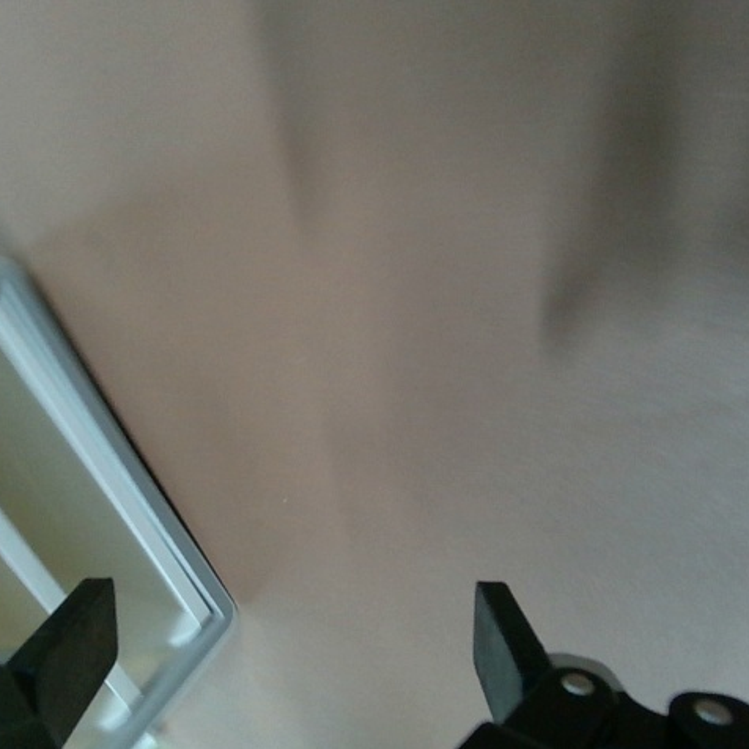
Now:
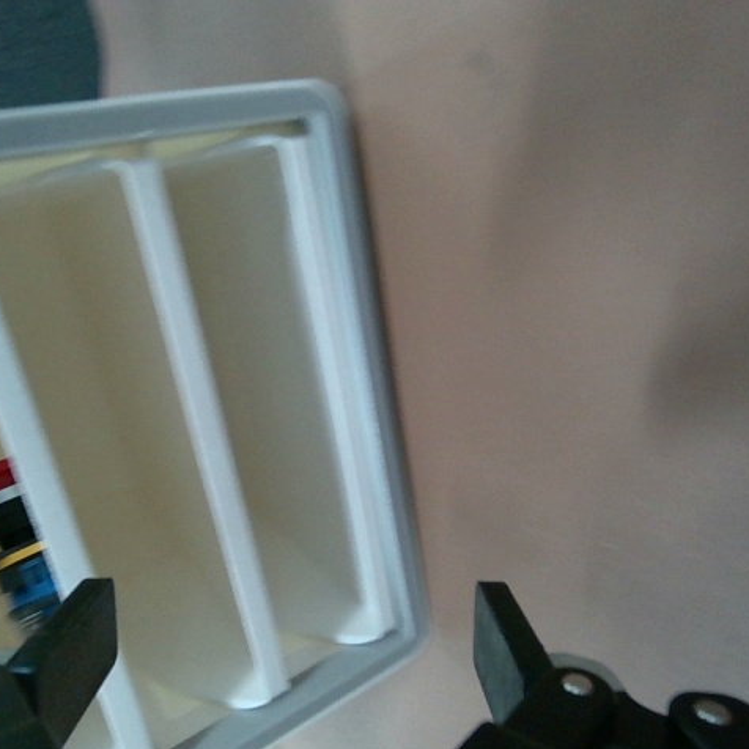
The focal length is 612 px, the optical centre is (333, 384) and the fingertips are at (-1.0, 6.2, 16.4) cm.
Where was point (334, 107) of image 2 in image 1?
[12, 272]
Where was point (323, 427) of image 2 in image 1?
[97, 492]
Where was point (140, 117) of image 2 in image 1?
out of view
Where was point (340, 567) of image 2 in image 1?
[155, 590]
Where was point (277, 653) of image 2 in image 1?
[126, 674]
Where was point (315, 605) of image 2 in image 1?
[147, 626]
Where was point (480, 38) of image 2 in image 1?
[90, 222]
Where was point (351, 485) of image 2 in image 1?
[133, 527]
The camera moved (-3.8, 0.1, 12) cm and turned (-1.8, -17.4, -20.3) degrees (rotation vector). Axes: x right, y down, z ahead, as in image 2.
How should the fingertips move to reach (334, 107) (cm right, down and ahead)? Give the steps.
Match in image 1: (12, 272)
Lens distortion: small
Corrected for the turn = (12, 272) rotated by (1.8, 17.4, 20.3) degrees = (272, 198)
Shift in y = 198 − 107 = 91 px
Pixels from centre = 198 − 384 = -186 px
Depth = (focal length × move down − pixels from centre × move ahead) ÷ shift = (612 × 0.1 − (-186) × 12) ÷ 91 = (61.2 − (-2232)) ÷ 91 = 2293.2 ÷ 91 = 25.2 cm
Right of the camera = (x − centre x) × depth ÷ focal length = (334 − 333) × 25.2 ÷ 612 = 0.0 cm
Down from the camera = (y − centre y) × depth ÷ focal length = (107 − 384) × 25.2 ÷ 612 = -11.4 cm
Offset = (right, down, depth) − fingertips = (0.0, -11.4, 25.2) − (-1.0, 6.2, 16.4) = (1.0, -17.6, 8.8) cm
Is that point where the fingertips would close? no
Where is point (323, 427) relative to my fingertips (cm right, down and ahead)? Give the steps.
Match in image 1: (97, 492)
Lens distortion: small
Corrected for the turn = (97, 492) rotated by (1.8, 17.4, 20.3) degrees = (273, 415)
Shift in x = 273 − 323 = -50 px
Pixels from centre = 273 − 333 = -60 px
Depth = (focal length × move right − pixels from centre × move ahead) ÷ shift = (612 × (-3.8) − (-60) × 12) ÷ (-50) = (-2325.6 − (-720)) ÷ (-50) = -1605.6 ÷ (-50) = 32.1 cm
Right of the camera = (x − centre x) × depth ÷ focal length = (323 − 333) × 32.1 ÷ 612 = -0.5 cm
Down from the camera = (y − centre y) × depth ÷ focal length = (427 − 384) × 32.1 ÷ 612 = 2.3 cm
Offset = (right, down, depth) − fingertips = (-0.5, 2.3, 32.1) − (-1.0, 6.2, 16.4) = (0.5, -3.9, 15.7) cm
Is that point where the fingertips would close? no
